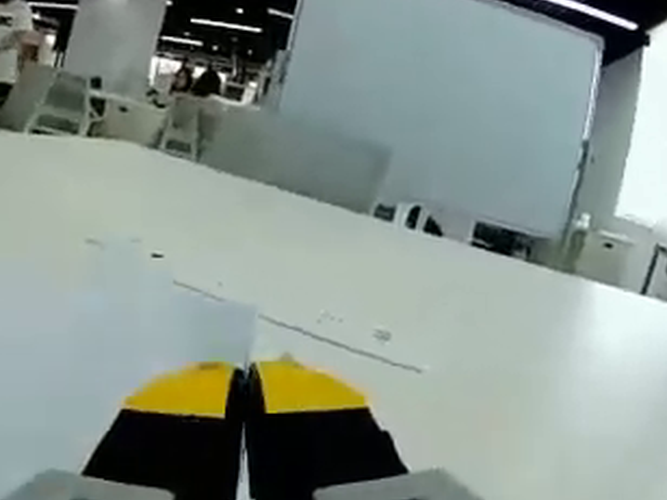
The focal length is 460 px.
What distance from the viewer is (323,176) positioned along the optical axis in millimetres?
1043

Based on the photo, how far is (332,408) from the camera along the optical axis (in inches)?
3.71

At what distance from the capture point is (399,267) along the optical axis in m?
0.605

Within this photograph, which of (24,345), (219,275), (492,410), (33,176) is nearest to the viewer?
(24,345)

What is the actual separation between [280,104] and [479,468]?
109.9 cm

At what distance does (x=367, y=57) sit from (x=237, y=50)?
3.378 meters

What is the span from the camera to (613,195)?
367.1cm

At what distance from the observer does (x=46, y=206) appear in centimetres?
40.0

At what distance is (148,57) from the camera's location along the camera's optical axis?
4006 mm

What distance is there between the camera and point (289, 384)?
0.103m

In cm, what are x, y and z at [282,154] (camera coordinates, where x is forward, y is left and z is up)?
(107.0, 12.1, 22.8)

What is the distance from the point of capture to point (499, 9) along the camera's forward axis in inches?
42.91

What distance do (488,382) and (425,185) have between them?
0.938m

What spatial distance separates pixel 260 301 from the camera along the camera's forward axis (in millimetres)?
365

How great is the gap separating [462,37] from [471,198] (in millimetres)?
436

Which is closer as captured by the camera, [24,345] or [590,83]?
[24,345]

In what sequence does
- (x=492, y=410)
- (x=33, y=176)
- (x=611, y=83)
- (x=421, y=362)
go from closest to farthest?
(x=492, y=410), (x=421, y=362), (x=33, y=176), (x=611, y=83)

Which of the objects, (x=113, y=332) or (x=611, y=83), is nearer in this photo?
(x=113, y=332)

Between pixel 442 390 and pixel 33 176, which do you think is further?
pixel 33 176

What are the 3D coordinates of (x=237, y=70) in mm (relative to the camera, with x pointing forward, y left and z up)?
(4041, 899, 1714)

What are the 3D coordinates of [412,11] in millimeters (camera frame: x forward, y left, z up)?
(1098, -237, 624)

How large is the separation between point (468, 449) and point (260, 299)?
20.5cm

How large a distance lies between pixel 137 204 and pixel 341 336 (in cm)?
32.5
